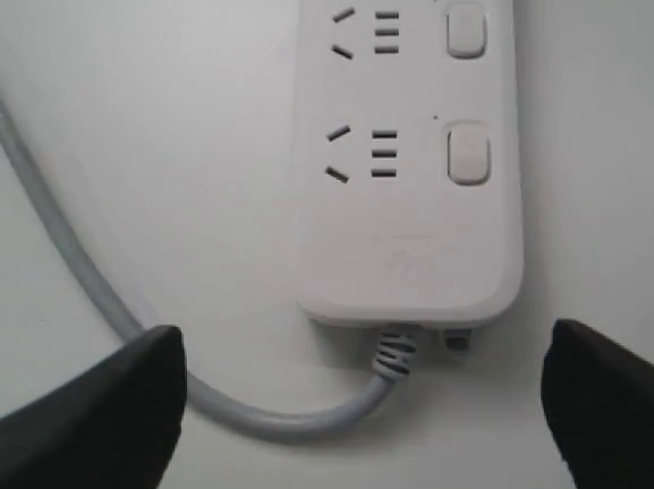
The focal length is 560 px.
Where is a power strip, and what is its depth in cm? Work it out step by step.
Pixel: (406, 126)
Opposite edges: (294, 158), (518, 158)
Size in the image = 518 - 294 = 224 px
Actual size ≈ 6.3 cm
Distance = focal length · actual size / size in the image = 560 · 6.3 / 224 = 15.8 cm
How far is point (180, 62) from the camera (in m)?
0.208
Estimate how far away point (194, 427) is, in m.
0.179
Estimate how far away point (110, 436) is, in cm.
8.8
